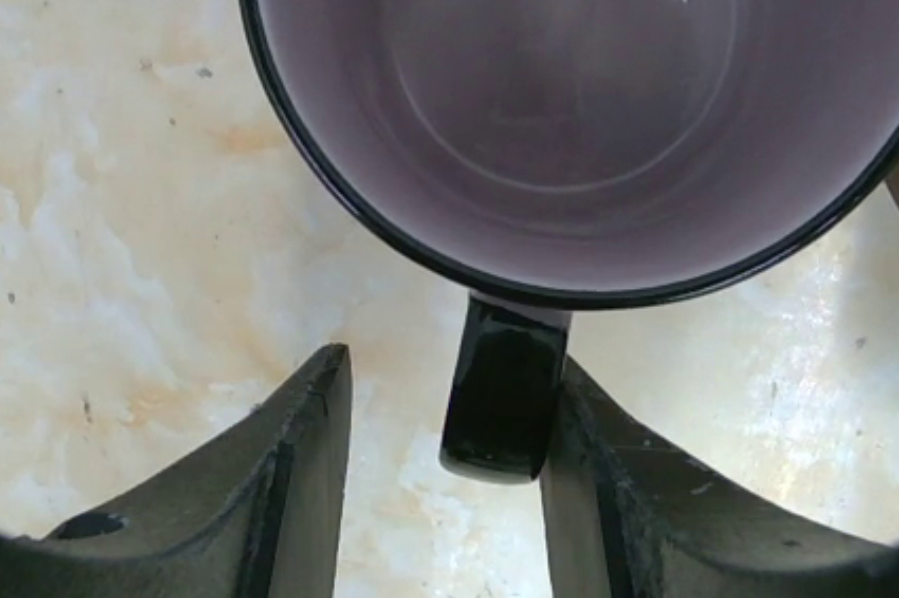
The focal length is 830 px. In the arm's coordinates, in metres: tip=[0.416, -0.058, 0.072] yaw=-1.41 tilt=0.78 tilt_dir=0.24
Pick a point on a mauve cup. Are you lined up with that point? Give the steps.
Mauve cup: at (599, 22)
Going straight down, the gripper lands at: (443, 371)
Offset right in the picture ≈ 0.030 m
Offset up in the picture ≈ 0.068 m
Picture right, in the arm's axes = (cos(yaw), sin(yaw)) = (cos(-1.41), sin(-1.41)) = (0.160, -0.987)
Picture up, in the arm's axes = (-sin(yaw), cos(yaw)) = (0.987, 0.160)
Move = offset right × picture right + offset up × picture up = 0.030 × (0.160, -0.987) + 0.068 × (0.987, 0.160) = (0.072, -0.019) m
Target = tip + move = (0.416, -0.058) + (0.072, -0.019) = (0.488, -0.077) m
Distance to move = √(0.072² + (-0.019)²) = 0.074 m
Lined up (within 0.02 m)? 0.074 ≥ 0.02, so no
